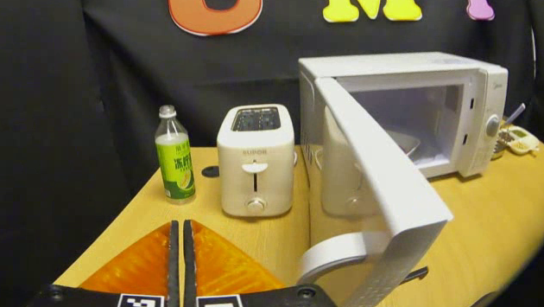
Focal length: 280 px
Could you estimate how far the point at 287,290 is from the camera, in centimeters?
8.3 cm
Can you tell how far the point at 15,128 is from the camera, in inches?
17.3 in
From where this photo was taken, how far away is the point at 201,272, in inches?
4.0 in
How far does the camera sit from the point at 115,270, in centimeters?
9.1 cm
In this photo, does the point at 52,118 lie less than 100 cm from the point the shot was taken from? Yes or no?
yes
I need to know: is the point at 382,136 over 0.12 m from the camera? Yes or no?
yes
